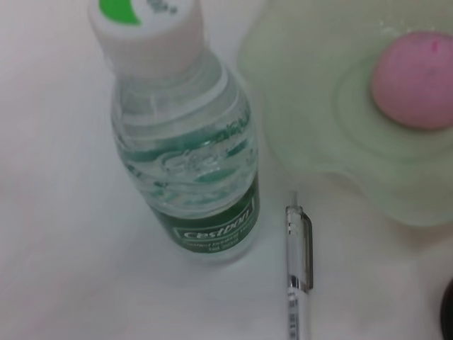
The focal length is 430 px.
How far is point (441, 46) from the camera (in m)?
0.259
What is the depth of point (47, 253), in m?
0.271
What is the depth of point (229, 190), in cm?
18.0
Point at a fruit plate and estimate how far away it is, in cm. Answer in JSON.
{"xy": [310, 52], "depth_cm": 30.8}
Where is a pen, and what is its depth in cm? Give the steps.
Location: (299, 230)
Opposite edges: (287, 266), (312, 265)
Span in pixels = sqrt((312 - 287)**2 + (266 - 265)**2) = 25 px
Real span ~ 1.5 cm
Distance = focal length * real span / span in pixels = 430 * 1.5 / 25 = 25.8 cm
